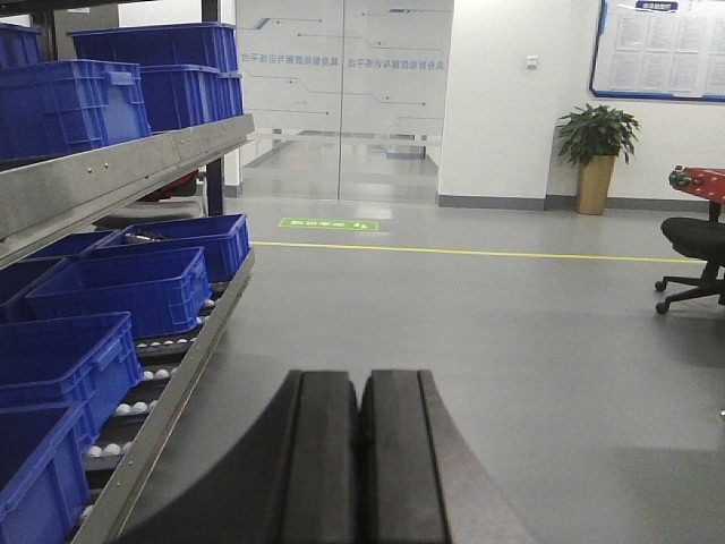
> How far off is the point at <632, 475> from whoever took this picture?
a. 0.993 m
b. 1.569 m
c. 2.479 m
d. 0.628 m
b. 1.569 m
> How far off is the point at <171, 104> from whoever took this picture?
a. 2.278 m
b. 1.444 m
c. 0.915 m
b. 1.444 m
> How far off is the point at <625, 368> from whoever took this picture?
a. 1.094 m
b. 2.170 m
b. 2.170 m
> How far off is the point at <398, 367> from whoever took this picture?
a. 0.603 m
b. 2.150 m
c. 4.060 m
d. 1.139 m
b. 2.150 m
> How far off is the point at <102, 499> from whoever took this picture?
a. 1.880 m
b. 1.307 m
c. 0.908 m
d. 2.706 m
c. 0.908 m
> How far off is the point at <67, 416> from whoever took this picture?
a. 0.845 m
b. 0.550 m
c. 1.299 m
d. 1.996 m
a. 0.845 m
